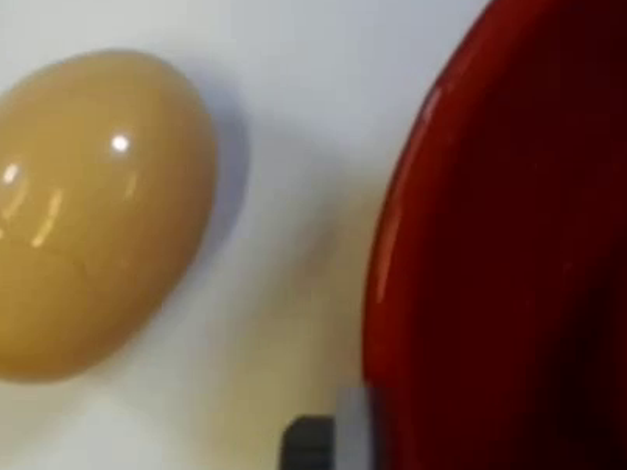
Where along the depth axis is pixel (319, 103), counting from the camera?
The camera is 8.7 inches from pixel (319, 103).
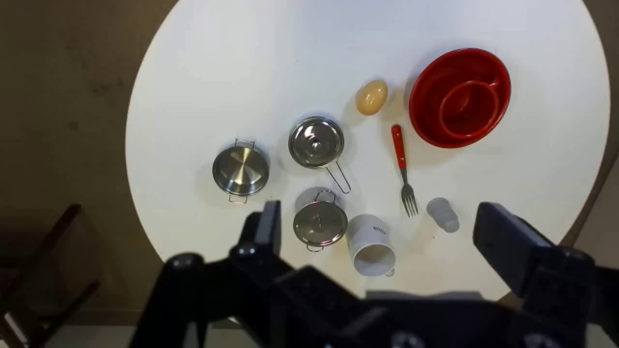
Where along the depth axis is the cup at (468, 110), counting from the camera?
The camera is 24.2 inches from the cup at (468, 110).
